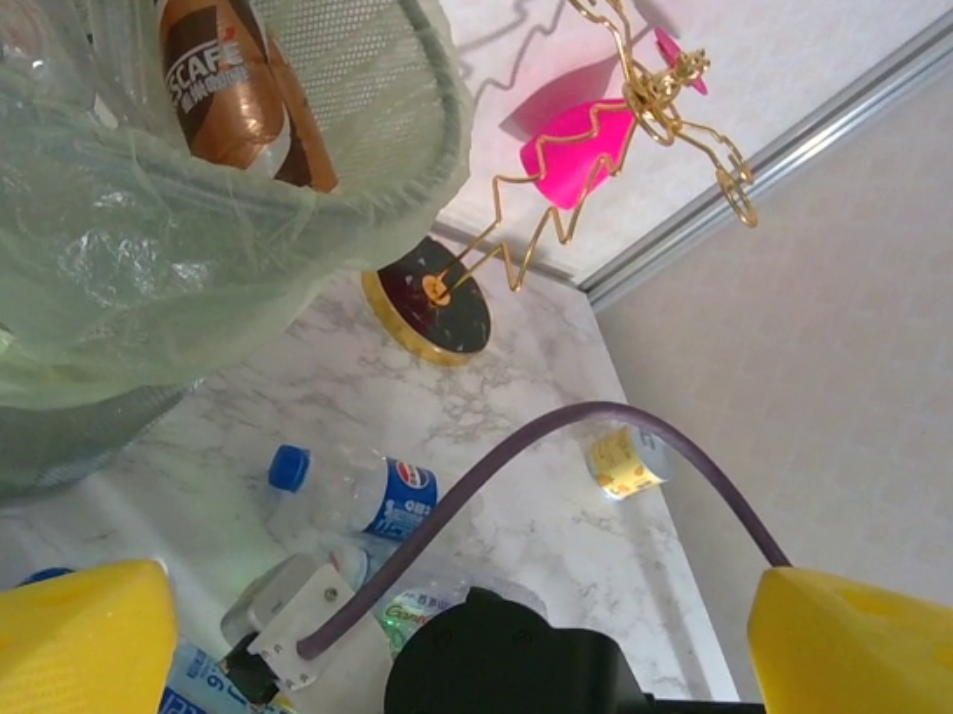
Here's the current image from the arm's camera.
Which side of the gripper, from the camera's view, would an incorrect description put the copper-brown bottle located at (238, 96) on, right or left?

Right.

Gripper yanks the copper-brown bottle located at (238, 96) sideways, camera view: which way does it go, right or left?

Right.

